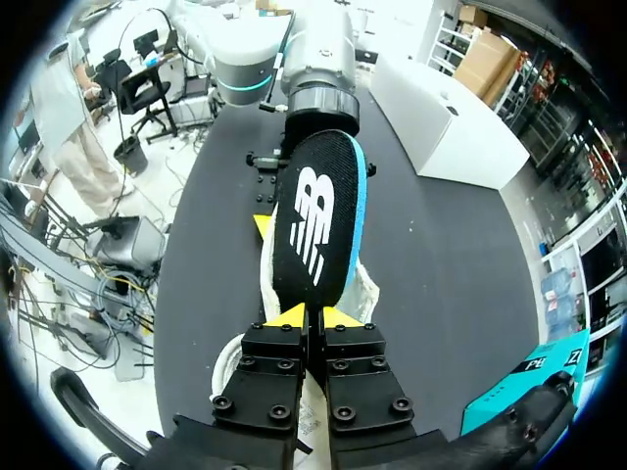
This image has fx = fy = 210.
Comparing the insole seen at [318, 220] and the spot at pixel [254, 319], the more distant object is the spot at pixel [254, 319].
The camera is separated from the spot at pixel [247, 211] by 27 centimeters.
